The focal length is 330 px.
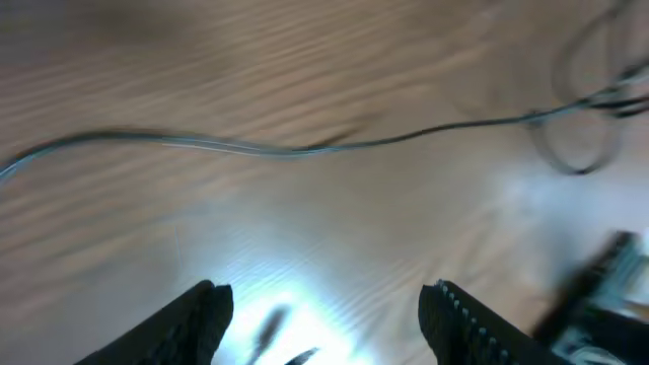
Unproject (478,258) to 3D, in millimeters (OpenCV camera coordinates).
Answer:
(187, 93, 405)

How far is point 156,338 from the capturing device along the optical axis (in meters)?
0.063

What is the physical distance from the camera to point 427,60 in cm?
36.0

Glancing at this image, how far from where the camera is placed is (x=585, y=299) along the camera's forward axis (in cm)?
48.2

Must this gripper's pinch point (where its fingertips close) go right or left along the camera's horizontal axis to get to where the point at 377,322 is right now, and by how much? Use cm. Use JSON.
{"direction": "right", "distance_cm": 5.4}

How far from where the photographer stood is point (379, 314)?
342mm

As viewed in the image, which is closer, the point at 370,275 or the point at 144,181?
the point at 144,181

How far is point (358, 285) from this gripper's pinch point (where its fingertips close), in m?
0.246

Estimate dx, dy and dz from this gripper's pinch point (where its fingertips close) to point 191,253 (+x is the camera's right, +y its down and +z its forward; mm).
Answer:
(-106, 23, 164)

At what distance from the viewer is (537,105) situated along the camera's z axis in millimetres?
449

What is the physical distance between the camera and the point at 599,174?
52.4cm

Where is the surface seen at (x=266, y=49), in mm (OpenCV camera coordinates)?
(-52, -114, 281)

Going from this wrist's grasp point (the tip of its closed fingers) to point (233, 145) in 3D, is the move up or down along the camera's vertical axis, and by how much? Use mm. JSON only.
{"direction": "up", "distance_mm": 64}

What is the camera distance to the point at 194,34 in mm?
256

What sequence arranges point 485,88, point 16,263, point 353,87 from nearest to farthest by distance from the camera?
point 16,263
point 353,87
point 485,88

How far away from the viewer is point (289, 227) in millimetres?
296

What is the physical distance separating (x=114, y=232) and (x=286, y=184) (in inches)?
5.33

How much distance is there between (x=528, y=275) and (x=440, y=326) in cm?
44.7

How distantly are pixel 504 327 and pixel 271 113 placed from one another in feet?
0.821

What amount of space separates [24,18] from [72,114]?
0.063 metres

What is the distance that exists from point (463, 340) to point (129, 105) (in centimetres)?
25.6

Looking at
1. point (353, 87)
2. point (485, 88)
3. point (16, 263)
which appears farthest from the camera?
point (485, 88)

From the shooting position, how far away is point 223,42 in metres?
0.265

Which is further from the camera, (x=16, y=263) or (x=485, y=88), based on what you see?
(x=485, y=88)

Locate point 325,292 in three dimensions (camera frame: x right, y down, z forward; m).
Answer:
(-0.002, 0.104, 0.313)

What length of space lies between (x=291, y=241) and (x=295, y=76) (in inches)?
5.82
